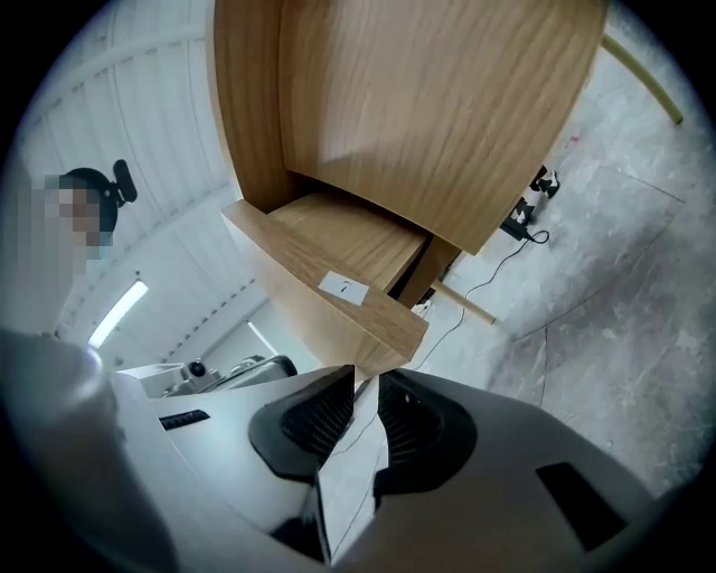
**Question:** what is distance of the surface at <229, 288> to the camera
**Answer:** I'd say 2.590 m.

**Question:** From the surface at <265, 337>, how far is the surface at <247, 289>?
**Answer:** Roughly 1.027 m.

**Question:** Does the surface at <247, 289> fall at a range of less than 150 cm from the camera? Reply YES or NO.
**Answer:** NO

